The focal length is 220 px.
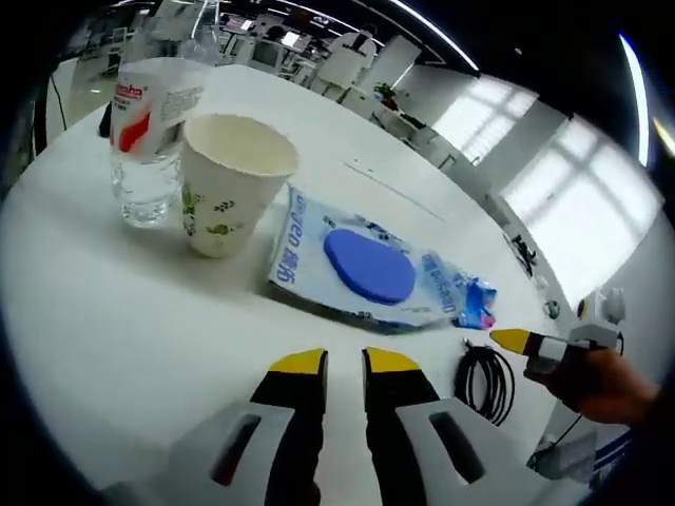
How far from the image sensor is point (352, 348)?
157 millimetres

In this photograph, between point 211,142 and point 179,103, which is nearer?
point 179,103

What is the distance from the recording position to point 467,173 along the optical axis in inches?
60.74

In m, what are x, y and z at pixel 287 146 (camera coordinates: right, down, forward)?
(-0.035, -0.065, 0.124)

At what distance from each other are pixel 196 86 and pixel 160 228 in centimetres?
10.4

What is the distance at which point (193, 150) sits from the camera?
0.077 metres

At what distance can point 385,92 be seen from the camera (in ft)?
9.278

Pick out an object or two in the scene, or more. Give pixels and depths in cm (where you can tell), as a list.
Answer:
- paper cup (229, 182): 8.9 cm
- white table (127, 327)
- coiled black cable (488, 382)
- blue tissue pack (469, 303): 29.6 cm
- flat wipes pack (353, 266): 19.6 cm
- clear water bottle (147, 127)

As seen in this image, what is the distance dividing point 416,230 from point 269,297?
0.276 meters

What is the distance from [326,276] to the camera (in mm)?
180

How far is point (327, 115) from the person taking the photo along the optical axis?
0.548 m

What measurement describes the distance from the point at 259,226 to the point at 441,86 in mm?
5911

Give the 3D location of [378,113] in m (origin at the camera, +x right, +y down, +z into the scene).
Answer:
(0.492, -2.032, 2.804)

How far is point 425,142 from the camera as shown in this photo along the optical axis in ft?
9.144

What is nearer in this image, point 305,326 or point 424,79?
point 305,326

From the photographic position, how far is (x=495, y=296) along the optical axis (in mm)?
310

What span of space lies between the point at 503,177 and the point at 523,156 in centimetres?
46.2
